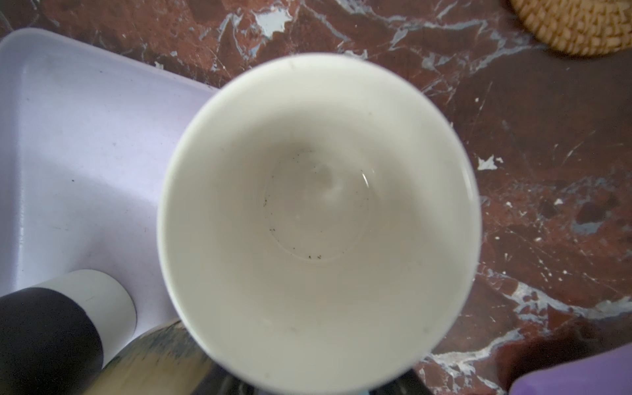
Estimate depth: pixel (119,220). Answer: 6.4in
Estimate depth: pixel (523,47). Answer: 5.1in
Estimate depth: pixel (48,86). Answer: 5.8in
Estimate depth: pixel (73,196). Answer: 6.4in
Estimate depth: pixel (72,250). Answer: 6.7in
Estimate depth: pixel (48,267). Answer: 6.9in
